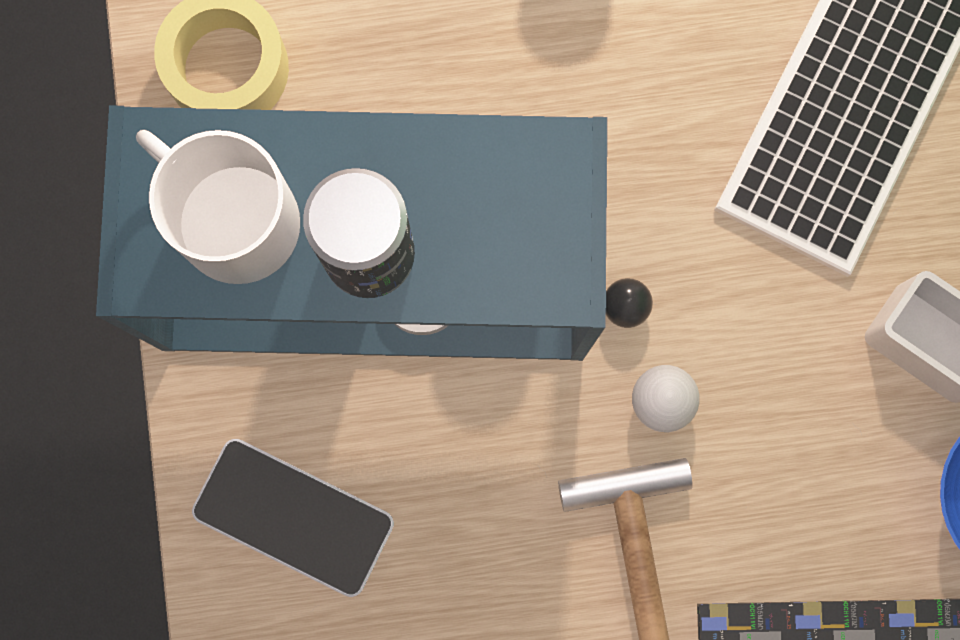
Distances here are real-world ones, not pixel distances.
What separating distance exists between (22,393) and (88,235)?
9.72 inches

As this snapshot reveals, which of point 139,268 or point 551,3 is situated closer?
point 139,268

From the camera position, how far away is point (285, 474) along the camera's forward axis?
1.18 metres

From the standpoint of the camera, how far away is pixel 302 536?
116.8cm

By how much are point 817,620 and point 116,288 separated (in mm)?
630

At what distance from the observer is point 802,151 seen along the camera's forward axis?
47.66 inches

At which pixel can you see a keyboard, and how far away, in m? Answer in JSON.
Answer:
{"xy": [842, 124], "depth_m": 1.214}

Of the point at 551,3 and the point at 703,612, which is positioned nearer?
the point at 703,612

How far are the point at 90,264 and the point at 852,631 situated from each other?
1275mm

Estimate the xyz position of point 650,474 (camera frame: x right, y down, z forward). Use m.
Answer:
(0.143, 0.130, 1.159)

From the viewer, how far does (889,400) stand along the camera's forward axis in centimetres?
119.4

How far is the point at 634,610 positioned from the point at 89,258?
115.8cm

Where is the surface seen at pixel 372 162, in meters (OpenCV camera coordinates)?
(-0.078, -0.115, 1.005)

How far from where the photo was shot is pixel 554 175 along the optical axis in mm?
1004

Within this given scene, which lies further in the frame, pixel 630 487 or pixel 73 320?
pixel 73 320

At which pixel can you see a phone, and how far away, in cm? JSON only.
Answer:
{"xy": [293, 517], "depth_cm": 117.0}

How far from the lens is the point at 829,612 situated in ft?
3.79

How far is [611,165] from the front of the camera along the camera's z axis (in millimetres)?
1223

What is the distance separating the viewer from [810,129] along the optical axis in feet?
3.97
